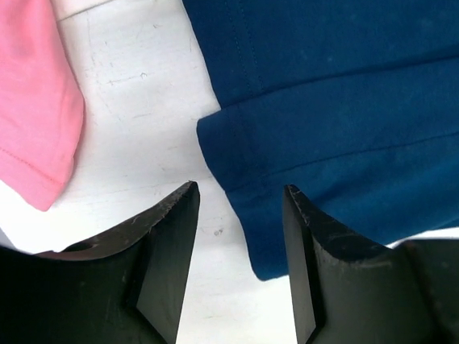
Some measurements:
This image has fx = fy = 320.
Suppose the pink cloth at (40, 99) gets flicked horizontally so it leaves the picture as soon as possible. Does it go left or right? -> Left.
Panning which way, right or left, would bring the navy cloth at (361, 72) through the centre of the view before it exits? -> Right.
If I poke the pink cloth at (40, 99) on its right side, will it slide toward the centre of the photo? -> No.
